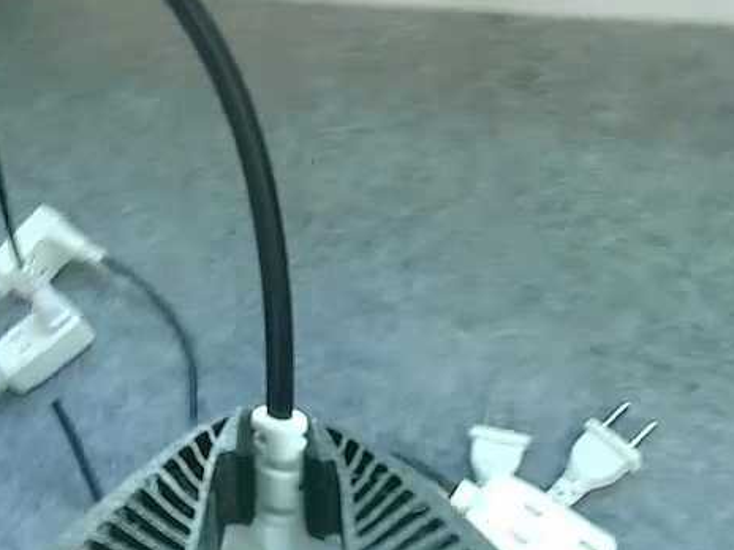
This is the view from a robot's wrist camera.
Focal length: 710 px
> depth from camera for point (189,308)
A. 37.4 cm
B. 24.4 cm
A.
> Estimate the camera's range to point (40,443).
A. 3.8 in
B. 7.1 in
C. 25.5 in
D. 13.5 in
D.
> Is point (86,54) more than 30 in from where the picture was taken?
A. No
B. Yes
A.
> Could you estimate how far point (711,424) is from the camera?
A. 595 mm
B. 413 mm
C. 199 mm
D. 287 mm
D.
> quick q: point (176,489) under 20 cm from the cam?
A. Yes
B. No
A.
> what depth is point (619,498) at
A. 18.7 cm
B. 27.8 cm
B.
